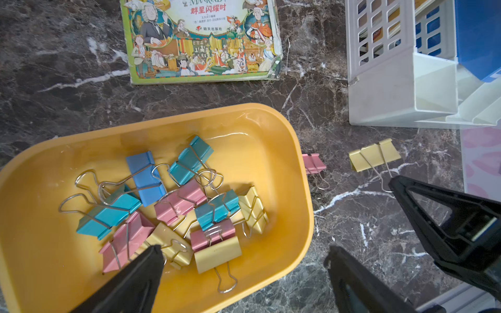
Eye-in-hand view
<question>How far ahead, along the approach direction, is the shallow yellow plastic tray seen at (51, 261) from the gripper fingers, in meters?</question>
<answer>0.029 m</answer>
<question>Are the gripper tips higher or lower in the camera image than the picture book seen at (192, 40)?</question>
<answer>Lower</answer>
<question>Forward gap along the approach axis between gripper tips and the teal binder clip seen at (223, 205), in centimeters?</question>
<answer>9.6 cm</answer>
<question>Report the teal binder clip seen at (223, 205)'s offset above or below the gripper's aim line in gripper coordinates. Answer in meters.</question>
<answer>Down 0.053 m</answer>
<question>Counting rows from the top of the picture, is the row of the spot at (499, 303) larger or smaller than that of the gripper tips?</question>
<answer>Larger</answer>
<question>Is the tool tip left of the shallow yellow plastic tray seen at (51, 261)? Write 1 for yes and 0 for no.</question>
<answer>0</answer>
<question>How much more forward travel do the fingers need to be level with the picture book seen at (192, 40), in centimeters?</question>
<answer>18.4 cm</answer>
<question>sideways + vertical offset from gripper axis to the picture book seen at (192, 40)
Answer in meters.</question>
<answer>Left 0.063 m, then up 0.109 m</answer>
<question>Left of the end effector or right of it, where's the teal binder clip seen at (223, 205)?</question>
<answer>Left</answer>
